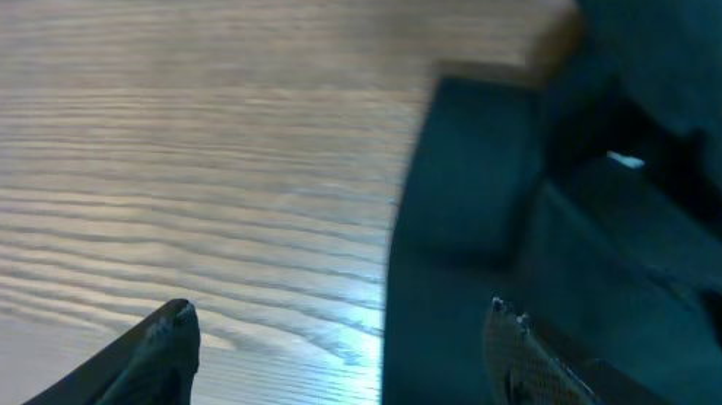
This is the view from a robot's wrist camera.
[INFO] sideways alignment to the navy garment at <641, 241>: 0.13 meters to the right
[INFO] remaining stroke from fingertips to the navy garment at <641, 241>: 0.09 meters
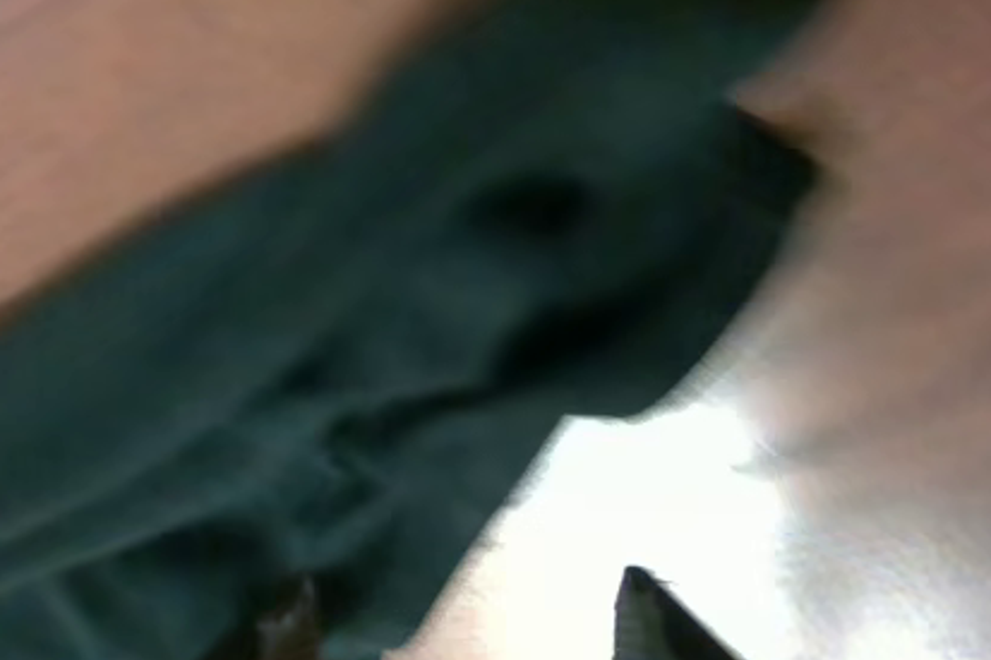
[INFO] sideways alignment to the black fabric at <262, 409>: 0.06 meters to the left
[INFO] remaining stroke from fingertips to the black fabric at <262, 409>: 0.14 meters
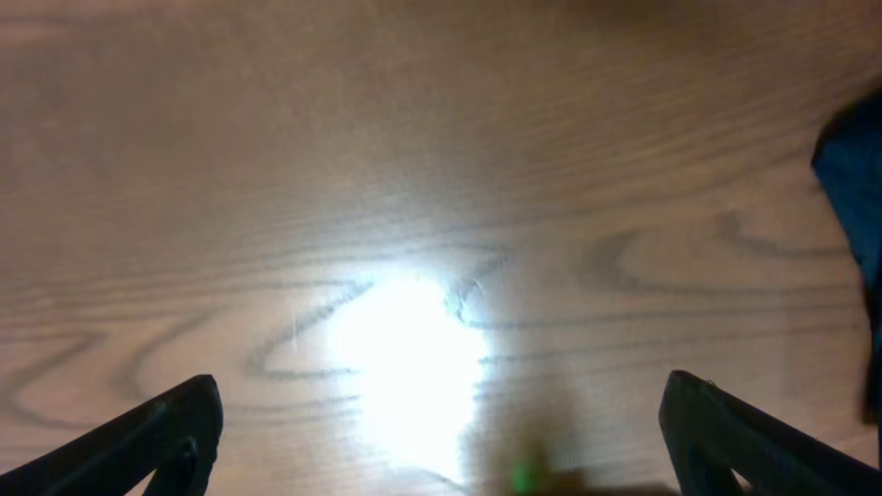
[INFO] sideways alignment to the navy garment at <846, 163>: 0.22 meters to the right
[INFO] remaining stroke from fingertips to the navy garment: 0.17 meters
